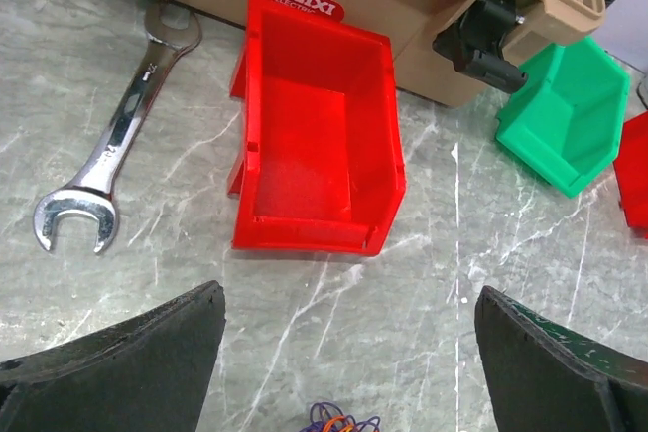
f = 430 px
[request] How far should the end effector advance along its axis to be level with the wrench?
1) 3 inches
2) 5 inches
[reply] 2
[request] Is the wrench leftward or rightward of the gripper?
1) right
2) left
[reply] 2
